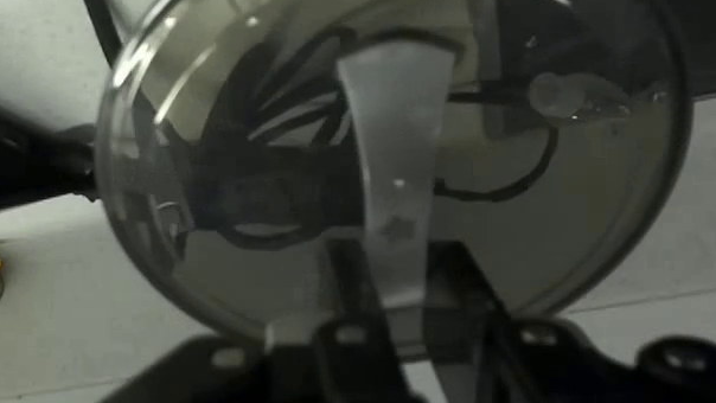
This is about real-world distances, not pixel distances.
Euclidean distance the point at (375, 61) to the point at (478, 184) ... 1.7 in
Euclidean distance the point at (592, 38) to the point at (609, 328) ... 16.3 in
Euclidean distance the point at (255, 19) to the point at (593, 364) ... 3.3 in
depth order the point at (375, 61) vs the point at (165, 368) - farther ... the point at (375, 61)
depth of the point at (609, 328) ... 21.9 in
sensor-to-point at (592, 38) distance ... 6.8 in
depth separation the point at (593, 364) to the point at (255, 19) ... 1.4 in
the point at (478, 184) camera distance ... 7.4 in
